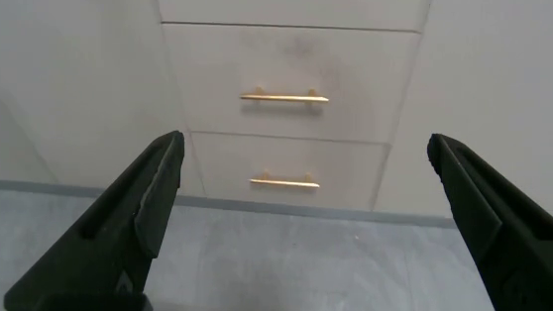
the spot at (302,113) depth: 641mm
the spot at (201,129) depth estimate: 703mm
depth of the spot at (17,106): 724mm
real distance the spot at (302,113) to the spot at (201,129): 223mm
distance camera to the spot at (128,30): 560mm
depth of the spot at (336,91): 597mm
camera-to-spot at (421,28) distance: 498mm
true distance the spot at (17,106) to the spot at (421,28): 834mm
